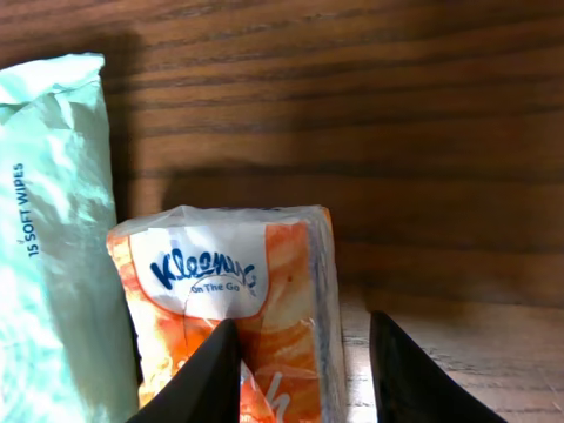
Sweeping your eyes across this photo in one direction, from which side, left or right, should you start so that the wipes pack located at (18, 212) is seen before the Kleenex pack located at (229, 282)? Left.
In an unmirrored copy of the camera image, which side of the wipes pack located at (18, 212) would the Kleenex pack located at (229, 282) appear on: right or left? Right.
